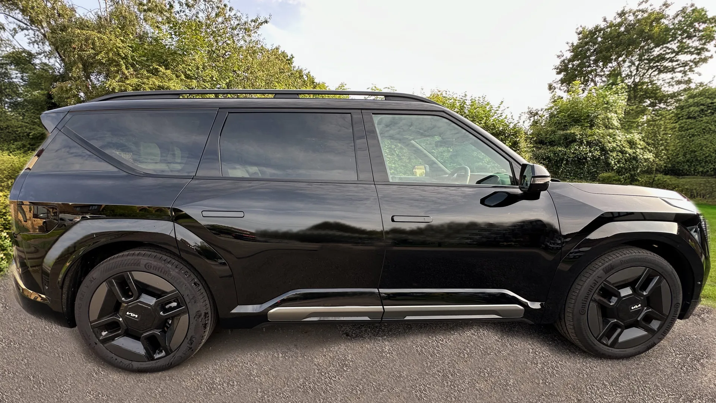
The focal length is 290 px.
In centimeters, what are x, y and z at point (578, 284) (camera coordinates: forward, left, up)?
(209, -158, -59)

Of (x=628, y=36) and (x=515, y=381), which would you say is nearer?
(x=515, y=381)

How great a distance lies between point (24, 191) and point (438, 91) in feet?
31.9

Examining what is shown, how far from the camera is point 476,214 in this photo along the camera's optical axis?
1975mm

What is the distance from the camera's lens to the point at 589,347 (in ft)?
7.06

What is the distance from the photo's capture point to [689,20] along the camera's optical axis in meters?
15.4

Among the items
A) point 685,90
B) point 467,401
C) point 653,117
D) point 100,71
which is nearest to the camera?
point 467,401

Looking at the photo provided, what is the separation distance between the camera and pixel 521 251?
1999mm

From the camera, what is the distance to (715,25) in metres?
15.1

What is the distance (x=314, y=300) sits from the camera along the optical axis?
1998mm

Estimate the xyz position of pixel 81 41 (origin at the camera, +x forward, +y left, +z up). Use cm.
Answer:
(1001, 944, 544)

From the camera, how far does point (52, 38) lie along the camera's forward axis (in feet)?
38.8

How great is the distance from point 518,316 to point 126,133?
3.05 metres

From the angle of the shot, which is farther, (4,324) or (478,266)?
(4,324)

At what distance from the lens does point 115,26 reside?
36.2 ft

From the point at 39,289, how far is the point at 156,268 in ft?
2.75

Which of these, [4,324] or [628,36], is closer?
[4,324]

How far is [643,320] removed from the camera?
2.20 metres

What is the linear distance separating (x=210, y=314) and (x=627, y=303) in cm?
295

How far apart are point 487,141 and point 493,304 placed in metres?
1.17

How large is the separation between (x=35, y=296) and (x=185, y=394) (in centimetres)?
126

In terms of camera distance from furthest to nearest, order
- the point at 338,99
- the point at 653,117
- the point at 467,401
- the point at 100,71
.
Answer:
1. the point at 653,117
2. the point at 100,71
3. the point at 338,99
4. the point at 467,401

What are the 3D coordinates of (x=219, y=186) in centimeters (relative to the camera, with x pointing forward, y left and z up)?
(195, 92, 10)
